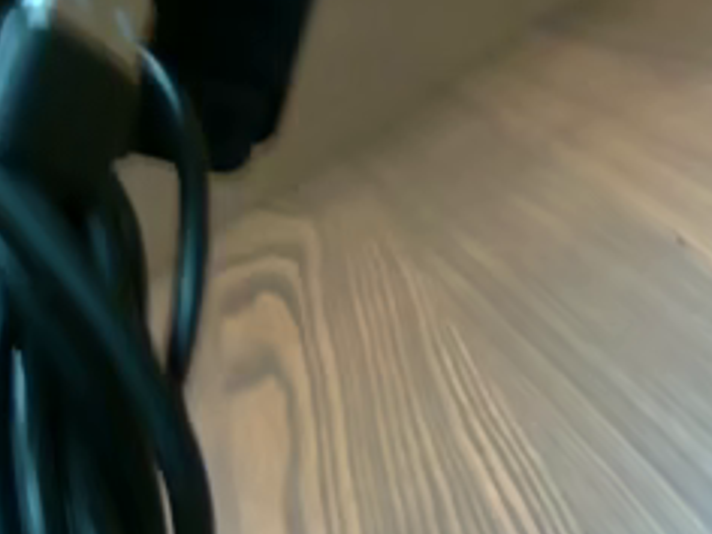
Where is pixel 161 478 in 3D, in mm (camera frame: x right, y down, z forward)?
(-20, 22, 102)

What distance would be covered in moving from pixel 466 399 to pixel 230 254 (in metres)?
0.417

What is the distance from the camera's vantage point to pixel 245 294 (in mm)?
776

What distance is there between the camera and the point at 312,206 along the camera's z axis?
0.857 metres

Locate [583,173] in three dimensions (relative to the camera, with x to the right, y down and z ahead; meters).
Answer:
(0.147, -0.060, 0.622)

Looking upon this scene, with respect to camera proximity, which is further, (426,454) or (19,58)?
(426,454)

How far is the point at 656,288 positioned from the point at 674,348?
53 mm

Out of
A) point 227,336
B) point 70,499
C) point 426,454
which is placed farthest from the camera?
point 227,336

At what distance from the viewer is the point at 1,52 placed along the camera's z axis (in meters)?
0.116

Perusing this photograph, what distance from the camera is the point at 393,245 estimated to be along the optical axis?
2.285ft

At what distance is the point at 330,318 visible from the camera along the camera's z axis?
65.7 cm

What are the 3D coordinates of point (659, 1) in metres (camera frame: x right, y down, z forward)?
(0.253, -0.221, 0.800)

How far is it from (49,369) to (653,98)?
61.7 cm

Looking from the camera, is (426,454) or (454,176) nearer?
(426,454)

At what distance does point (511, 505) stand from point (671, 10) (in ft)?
1.651

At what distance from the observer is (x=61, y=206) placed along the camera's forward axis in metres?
0.113

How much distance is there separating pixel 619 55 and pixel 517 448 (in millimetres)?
413

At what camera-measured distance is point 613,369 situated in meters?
0.448

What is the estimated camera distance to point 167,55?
0.186 metres

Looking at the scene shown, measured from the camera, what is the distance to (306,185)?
3.002ft

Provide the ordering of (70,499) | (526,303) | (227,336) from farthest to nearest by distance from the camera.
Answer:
(227,336), (526,303), (70,499)

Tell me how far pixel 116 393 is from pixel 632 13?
2.584 feet

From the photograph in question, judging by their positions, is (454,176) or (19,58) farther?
(454,176)
